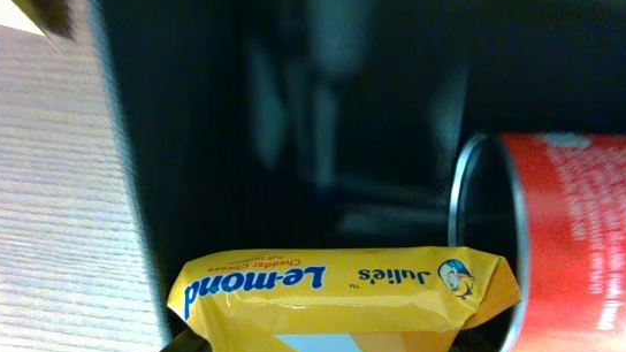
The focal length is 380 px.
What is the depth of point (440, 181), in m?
0.145
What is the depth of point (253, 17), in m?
0.128
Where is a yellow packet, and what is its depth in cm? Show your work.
Position in the image: (323, 321)
Opposite edges: (188, 323), (485, 320)
Size in the image = sqrt((485 - 188)^2 + (323 - 320)^2) = 297 px
Actual size: about 5.8 cm
Distance = focal length * actual size / size in the image = 380 * 5.8 / 297 = 7.4 cm
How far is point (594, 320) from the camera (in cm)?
8.3
